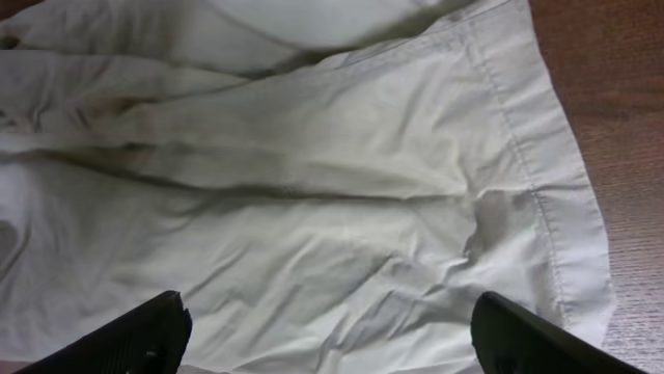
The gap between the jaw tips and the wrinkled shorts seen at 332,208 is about 14.6 cm.
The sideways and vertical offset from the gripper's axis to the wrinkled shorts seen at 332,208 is 0.2 cm to the right and 4.3 cm down.
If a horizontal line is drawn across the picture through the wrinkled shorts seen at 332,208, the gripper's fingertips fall below it.
